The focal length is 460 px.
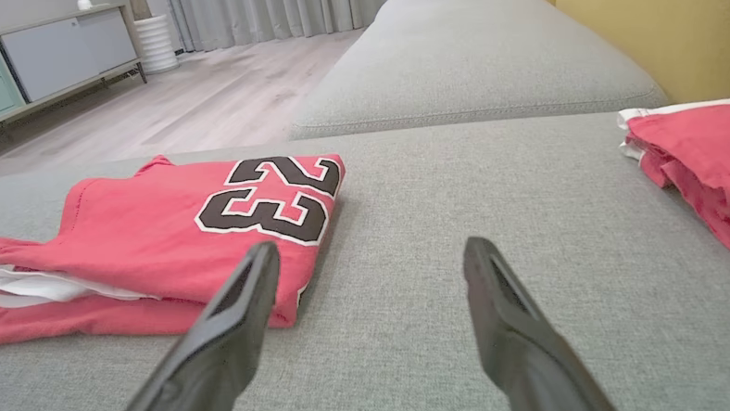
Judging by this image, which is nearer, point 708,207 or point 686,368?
point 686,368

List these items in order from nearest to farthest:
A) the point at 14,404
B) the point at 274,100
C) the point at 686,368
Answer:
the point at 686,368
the point at 14,404
the point at 274,100

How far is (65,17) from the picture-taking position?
2.420m

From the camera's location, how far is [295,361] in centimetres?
21.8

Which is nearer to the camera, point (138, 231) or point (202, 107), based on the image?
point (138, 231)

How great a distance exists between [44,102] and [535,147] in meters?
2.619

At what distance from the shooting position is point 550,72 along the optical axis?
0.647 metres

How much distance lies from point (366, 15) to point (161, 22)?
152.8cm

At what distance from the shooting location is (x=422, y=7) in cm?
130.8

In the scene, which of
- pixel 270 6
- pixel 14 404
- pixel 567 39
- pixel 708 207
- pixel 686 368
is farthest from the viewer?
pixel 270 6

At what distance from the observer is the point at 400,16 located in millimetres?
1273

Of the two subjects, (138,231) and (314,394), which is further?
(138,231)

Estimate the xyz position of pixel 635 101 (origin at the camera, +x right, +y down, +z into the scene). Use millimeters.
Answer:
(351, -135, 591)

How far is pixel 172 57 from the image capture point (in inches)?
132.59

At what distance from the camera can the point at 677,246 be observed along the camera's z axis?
0.806 ft

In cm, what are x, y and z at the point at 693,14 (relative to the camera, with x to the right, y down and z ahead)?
(42.6, -24.8, 58.5)

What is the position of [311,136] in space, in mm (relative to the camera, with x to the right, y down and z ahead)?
(-79, -101, 677)

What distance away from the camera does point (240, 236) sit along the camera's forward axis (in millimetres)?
256

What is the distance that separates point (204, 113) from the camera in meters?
2.159

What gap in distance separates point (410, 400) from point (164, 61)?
3639 mm

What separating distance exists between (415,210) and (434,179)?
0.046 meters

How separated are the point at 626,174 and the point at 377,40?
2.590 ft

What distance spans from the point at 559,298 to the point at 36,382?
27.5 centimetres
